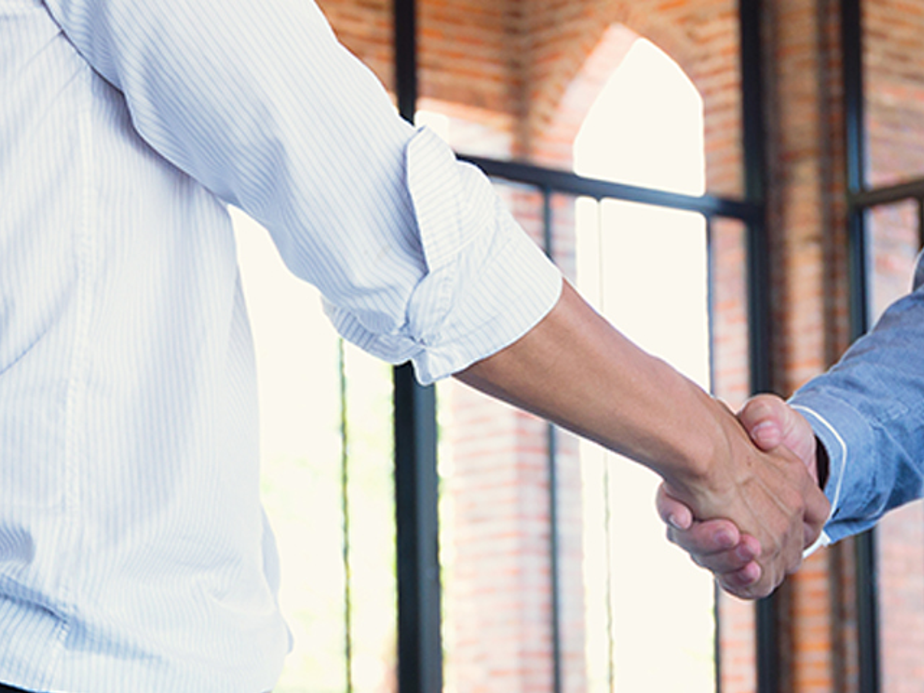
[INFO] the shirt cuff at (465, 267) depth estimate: 1.75 m.
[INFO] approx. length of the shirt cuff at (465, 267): 0.15 m.
